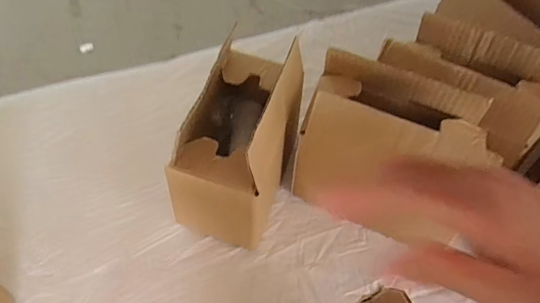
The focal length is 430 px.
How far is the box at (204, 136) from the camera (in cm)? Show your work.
Opposite edges: (296, 35), (222, 240)
Physical size: about 24.2 cm
Apparent size = sqrt((296 - 222)^2 + (240 - 35)^2) = 218 px
Depth = focal length * physical size / apparent size = 430 * 24.2 / 218 = 47.7 cm
